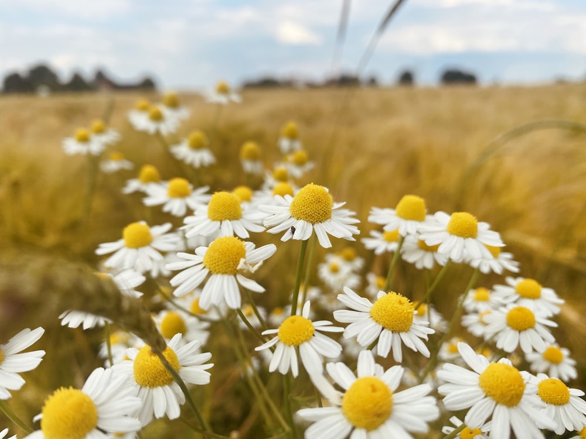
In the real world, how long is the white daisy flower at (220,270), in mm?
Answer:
Approximately 22 mm
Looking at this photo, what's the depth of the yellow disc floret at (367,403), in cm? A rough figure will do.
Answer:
Approximately 9 cm
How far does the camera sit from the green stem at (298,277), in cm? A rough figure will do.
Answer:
Approximately 11 cm
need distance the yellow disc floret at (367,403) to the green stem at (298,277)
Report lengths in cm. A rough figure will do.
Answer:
Approximately 3 cm
